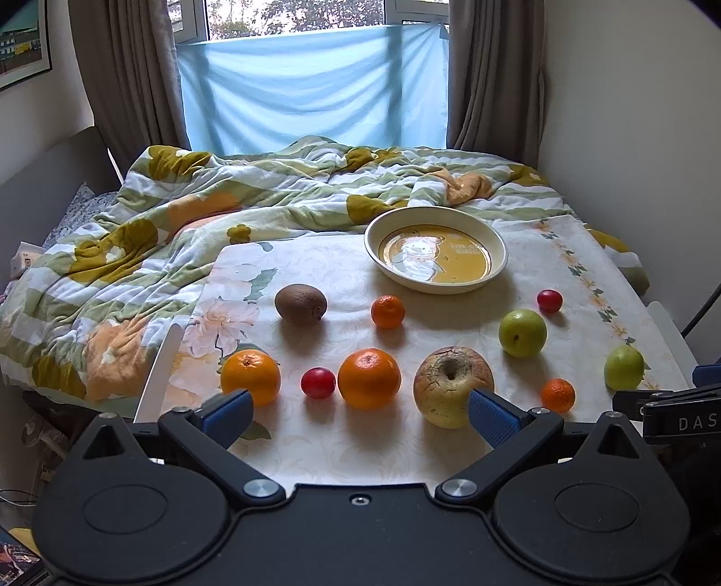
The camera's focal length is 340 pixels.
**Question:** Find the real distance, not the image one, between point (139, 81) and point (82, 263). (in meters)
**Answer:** ~0.943 meters

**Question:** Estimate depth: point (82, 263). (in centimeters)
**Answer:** ~71.3 centimeters

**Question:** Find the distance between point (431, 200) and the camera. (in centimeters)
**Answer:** ~87.7 centimeters

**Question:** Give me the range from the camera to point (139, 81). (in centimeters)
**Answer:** ~97.1 centimeters

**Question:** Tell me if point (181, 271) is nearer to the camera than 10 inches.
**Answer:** No

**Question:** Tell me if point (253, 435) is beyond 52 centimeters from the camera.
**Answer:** No

